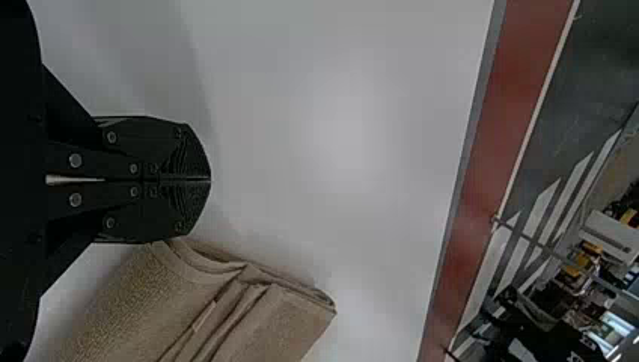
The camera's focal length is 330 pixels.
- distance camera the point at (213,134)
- Approximately 0.221 meters.
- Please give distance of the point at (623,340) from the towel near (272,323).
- Approximately 10.039 meters.
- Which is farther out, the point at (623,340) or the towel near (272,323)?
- The point at (623,340).
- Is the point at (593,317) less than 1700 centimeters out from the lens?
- Yes.
